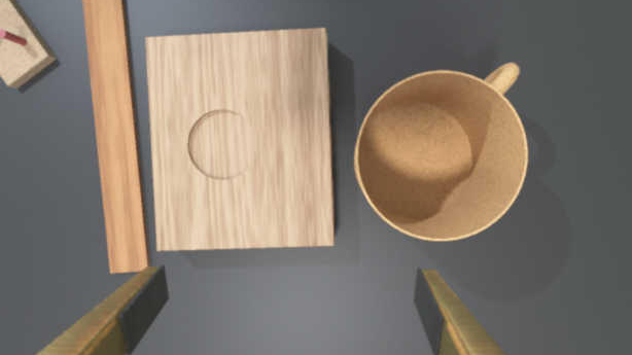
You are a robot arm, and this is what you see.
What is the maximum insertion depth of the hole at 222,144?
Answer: 4 mm
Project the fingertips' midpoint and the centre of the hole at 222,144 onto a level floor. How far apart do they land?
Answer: 93 mm
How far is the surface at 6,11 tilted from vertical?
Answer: 90°
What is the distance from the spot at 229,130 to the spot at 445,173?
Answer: 174 mm
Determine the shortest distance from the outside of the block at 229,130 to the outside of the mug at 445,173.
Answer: 18 mm
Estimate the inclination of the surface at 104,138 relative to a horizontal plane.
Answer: 0°
